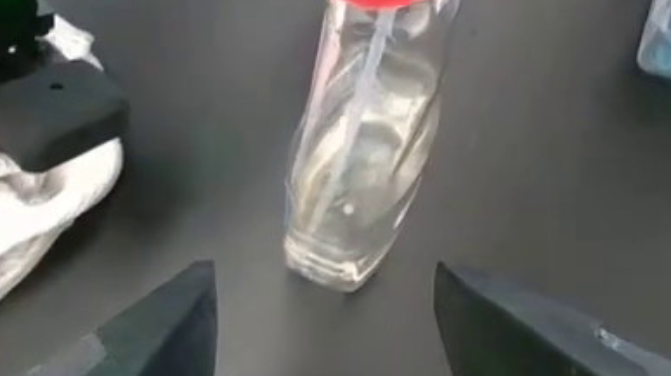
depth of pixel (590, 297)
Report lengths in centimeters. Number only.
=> 34.1
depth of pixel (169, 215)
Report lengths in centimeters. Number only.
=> 34.4
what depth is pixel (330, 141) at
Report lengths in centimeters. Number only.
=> 19.2
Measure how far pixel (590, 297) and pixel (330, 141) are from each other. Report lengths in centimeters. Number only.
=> 22.4
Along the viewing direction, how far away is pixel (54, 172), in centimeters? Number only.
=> 32.4
